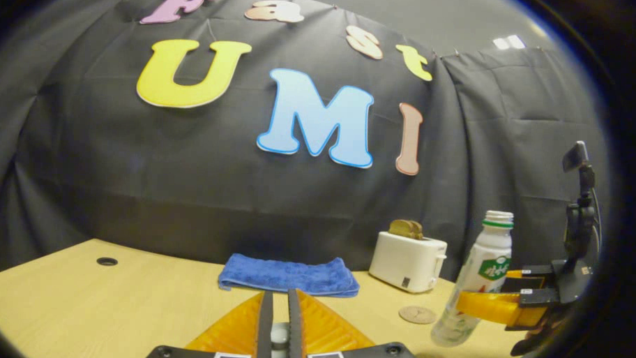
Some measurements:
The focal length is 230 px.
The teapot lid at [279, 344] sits 65 mm from the camera.
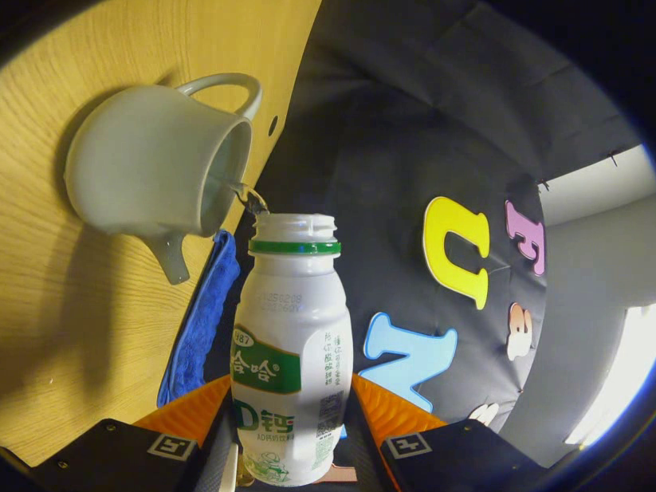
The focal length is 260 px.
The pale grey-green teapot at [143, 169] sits 63 mm from the camera.
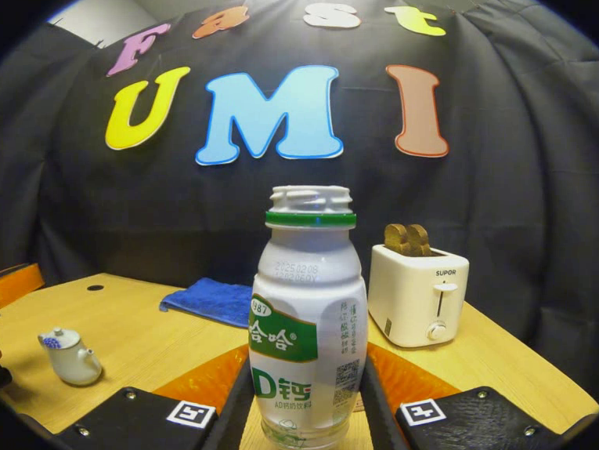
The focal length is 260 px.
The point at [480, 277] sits 499 mm from the camera.
